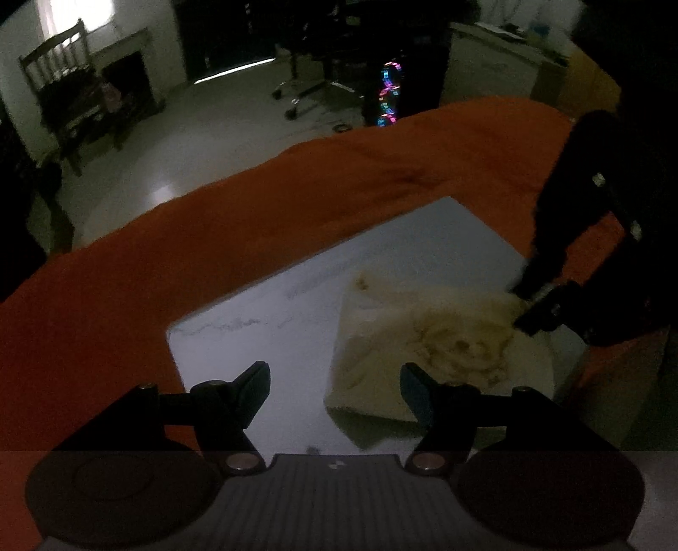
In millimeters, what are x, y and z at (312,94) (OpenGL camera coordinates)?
(-127, 1190, -1641)

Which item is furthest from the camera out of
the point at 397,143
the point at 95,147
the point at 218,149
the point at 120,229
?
the point at 95,147

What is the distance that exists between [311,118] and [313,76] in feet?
1.836

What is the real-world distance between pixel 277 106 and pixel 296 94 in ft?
0.489

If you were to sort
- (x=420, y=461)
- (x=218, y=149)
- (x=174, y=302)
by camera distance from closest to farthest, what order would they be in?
(x=420, y=461) < (x=174, y=302) < (x=218, y=149)

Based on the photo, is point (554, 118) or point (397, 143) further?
point (554, 118)

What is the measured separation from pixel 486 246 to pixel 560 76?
2.672ft

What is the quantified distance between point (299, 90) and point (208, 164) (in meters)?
0.796

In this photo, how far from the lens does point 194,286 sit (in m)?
0.335

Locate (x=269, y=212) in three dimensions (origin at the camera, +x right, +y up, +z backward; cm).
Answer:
(-8.4, 10.3, -39.8)

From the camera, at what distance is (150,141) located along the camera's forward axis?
152.7cm

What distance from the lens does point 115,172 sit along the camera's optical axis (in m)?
1.384

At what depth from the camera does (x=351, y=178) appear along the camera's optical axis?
0.432 meters

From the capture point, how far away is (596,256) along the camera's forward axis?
35.9cm

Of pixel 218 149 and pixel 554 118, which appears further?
pixel 218 149

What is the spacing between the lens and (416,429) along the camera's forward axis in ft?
0.737

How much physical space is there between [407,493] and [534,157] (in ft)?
2.165

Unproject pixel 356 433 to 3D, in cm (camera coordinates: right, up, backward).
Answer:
(1.7, -10.8, -22.4)

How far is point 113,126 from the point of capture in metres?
1.570

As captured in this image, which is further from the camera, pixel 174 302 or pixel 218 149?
pixel 218 149

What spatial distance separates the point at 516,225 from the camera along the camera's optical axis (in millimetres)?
388

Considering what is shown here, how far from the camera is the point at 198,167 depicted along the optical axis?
129.7 centimetres

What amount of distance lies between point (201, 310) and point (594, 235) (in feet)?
1.887
